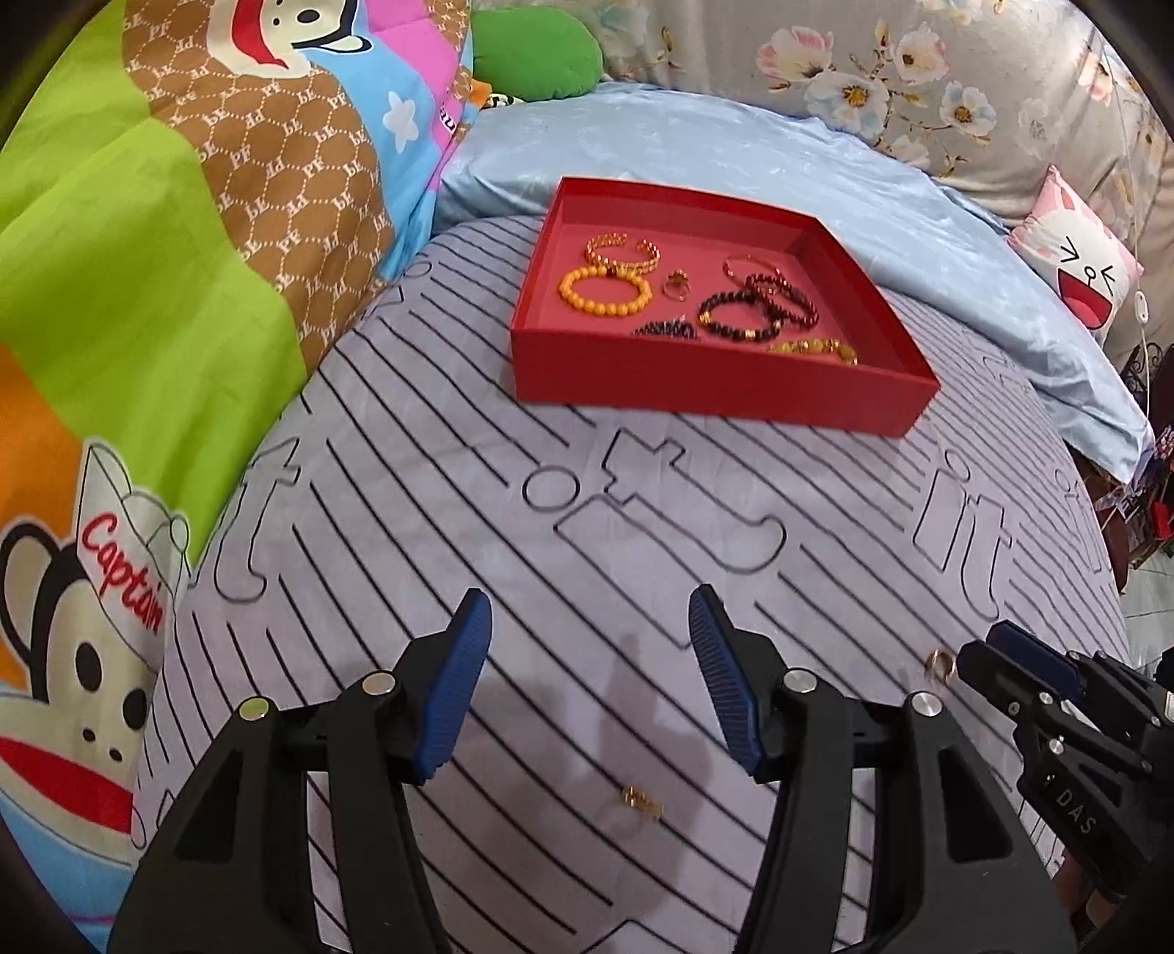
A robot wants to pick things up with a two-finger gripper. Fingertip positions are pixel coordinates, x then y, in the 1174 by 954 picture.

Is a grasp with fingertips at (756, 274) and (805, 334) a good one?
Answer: Yes

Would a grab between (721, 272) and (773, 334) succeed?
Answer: No

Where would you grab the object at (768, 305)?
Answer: [[752, 309], [811, 298]]

